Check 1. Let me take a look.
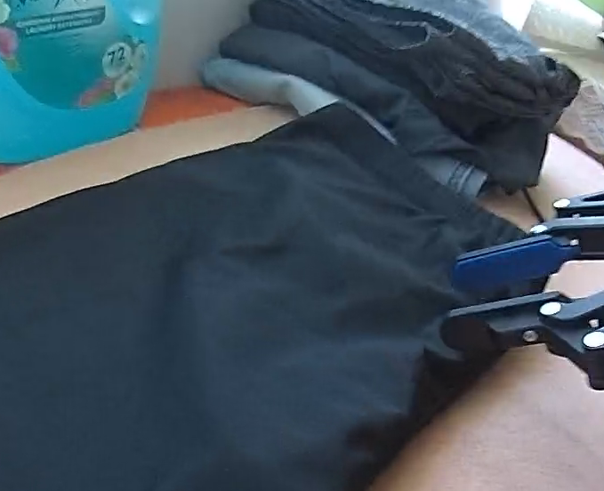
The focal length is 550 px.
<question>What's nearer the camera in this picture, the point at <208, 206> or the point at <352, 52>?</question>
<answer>point at <208, 206></answer>
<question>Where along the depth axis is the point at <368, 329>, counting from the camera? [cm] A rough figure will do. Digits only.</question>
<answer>23</answer>
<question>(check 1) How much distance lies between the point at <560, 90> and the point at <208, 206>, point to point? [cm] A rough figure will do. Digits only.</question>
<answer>34</answer>
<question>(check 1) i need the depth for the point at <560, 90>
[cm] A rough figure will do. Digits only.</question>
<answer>44</answer>
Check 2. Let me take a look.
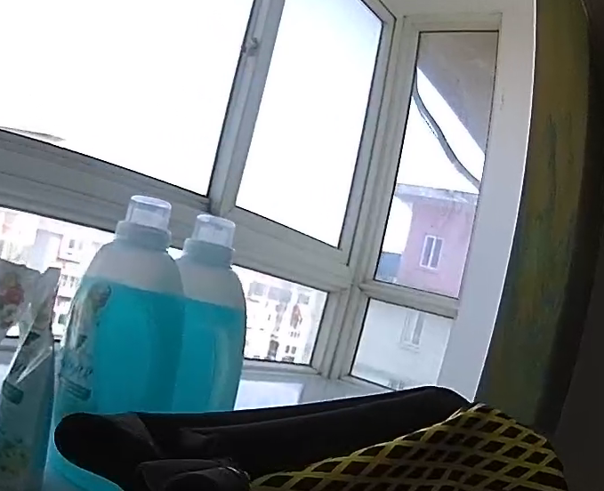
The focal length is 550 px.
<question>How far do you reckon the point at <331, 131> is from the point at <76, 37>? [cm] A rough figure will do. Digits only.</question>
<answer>96</answer>
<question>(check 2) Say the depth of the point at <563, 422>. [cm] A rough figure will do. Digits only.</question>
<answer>203</answer>
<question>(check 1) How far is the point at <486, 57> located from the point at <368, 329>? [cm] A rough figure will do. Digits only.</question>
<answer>26</answer>
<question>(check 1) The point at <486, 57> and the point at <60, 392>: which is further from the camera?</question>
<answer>point at <486, 57></answer>
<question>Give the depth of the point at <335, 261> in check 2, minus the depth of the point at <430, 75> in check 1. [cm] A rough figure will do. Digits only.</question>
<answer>155</answer>
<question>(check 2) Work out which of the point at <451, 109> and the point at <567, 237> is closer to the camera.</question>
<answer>point at <567, 237></answer>
